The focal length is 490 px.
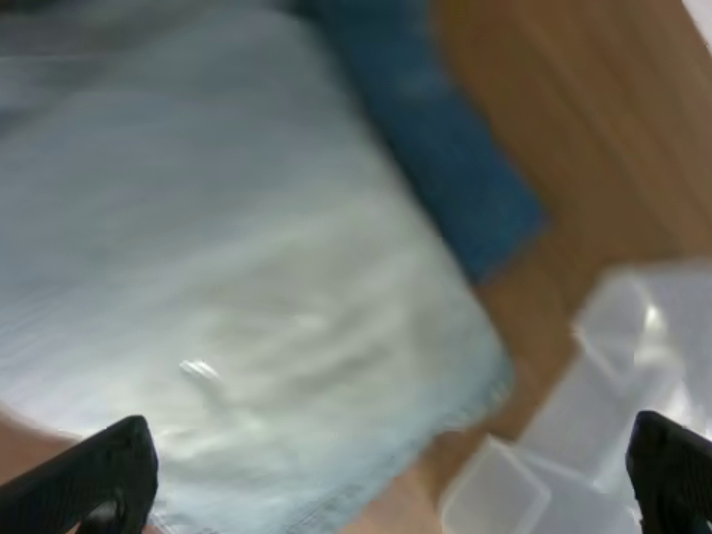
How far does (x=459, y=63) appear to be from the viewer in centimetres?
32.5

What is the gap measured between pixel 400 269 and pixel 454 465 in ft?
0.584

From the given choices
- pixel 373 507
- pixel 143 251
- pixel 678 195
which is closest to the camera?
pixel 143 251

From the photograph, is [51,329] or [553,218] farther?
[553,218]

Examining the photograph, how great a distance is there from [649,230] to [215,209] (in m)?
0.350

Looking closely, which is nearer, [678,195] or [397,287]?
[397,287]

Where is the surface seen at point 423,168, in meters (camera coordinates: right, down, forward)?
(0.038, -0.055, 0.269)

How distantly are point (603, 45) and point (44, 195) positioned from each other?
1.261 feet

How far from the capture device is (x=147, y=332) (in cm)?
20.9

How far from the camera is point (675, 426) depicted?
78 millimetres

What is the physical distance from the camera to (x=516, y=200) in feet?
0.970

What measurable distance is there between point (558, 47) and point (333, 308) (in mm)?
277

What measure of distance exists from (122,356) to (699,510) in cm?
20.5

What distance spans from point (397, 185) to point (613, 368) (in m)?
0.264

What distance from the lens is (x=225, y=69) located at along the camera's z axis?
0.630ft

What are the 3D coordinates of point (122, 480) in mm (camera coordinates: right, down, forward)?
(-40, 37, 87)

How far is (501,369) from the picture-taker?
268 mm

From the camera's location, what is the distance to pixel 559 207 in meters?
0.354

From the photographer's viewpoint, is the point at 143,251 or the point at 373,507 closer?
the point at 143,251

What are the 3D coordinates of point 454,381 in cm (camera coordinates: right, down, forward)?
(5.1, 5.9, 24.8)

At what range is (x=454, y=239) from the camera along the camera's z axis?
27.5 cm

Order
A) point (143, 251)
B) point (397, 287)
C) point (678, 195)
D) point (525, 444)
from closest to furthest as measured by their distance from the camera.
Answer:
point (143, 251) < point (397, 287) < point (525, 444) < point (678, 195)

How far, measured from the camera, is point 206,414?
0.221m
